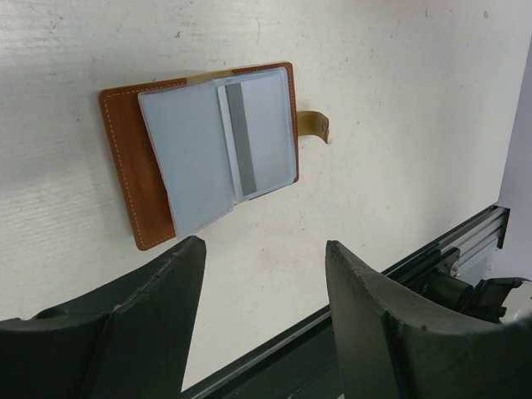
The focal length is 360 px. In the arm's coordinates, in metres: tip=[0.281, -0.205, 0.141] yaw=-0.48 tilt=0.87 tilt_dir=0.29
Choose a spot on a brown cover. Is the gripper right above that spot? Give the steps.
Brown cover: at (128, 138)
Spot straight below the gripper: (151, 186)
Gap right in the image ≈ -0.009 m
Gap up in the image ≈ 0.032 m
Image right, in the arm's axes = (cos(yaw), sin(yaw)) = (cos(-0.48), sin(-0.48)) = (0.887, -0.462)
Image up, in the arm's axes = (-sin(yaw), cos(yaw)) = (0.462, 0.887)
Move = gap right × image right + gap up × image up = -0.009 × (0.887, -0.462) + 0.032 × (0.462, 0.887) = (0.007, 0.033) m
Goal = tip + move = (0.281, -0.205) + (0.007, 0.033) = (0.288, -0.172) m
Distance to move = √(0.007² + 0.033²) = 0.034 m
Lined up (within 0.02 m)? 0.034 ≥ 0.02, so no
